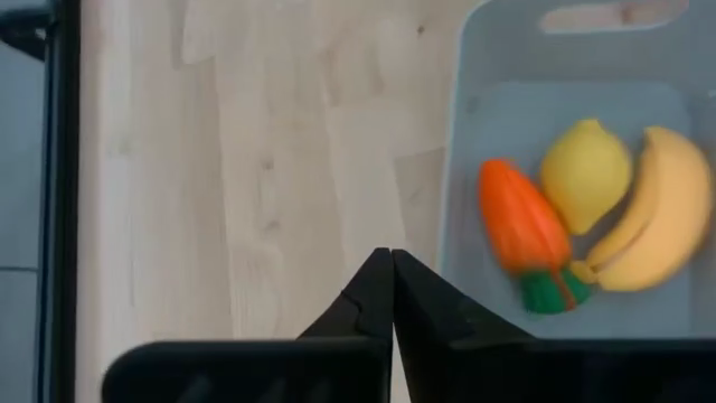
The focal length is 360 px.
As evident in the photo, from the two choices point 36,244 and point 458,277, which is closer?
point 458,277

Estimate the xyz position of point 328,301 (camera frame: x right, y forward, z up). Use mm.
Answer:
(-23, 253, -67)

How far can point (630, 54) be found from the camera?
20.8cm

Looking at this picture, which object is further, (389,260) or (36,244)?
(36,244)

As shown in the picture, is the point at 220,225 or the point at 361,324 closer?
the point at 361,324

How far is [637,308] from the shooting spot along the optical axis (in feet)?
0.655

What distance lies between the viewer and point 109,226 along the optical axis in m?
0.320

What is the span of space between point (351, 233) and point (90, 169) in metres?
0.266

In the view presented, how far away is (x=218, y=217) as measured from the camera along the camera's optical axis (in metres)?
0.289

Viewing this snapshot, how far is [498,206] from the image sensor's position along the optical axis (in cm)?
20.4

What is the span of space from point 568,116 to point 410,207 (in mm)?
113

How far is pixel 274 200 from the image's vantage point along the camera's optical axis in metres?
0.277

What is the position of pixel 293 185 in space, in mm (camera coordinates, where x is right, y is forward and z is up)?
(-51, 274, 15)

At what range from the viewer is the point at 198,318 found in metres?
0.281

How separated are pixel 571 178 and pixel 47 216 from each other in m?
0.414

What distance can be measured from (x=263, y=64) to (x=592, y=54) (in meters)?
0.235

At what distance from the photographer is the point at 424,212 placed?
9.56 inches
